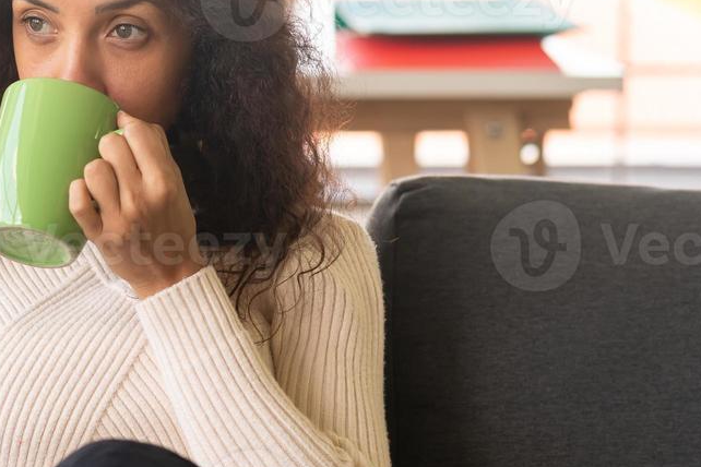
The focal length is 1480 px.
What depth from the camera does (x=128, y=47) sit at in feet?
4.25

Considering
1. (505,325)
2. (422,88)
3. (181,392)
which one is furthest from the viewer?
(422,88)

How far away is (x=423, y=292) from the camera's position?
4.73ft

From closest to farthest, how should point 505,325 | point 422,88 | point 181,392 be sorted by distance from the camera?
point 181,392 → point 505,325 → point 422,88

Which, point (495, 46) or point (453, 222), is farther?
point (495, 46)

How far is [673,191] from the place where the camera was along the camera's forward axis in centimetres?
155

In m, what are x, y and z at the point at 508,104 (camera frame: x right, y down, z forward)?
(0.28, -0.23, 2.65)

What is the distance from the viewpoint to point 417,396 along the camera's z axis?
1421mm

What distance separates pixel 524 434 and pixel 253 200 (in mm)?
339

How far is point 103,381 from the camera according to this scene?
124 centimetres

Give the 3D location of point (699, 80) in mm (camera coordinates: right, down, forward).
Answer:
(2061, -905, 8843)

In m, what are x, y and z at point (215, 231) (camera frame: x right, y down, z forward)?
(-0.13, 0.00, 1.43)

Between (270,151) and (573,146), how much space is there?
677 cm

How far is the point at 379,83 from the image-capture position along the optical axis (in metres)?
2.56

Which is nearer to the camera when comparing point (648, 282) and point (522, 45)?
point (648, 282)

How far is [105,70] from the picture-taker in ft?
4.22

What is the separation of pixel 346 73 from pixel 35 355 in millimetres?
1428

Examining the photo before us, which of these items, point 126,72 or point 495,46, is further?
point 495,46

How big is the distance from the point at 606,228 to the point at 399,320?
23 centimetres

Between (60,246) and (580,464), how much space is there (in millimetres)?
550

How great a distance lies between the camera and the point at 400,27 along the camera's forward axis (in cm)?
264

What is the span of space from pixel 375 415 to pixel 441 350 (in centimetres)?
16

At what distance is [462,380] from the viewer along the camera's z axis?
4.64ft
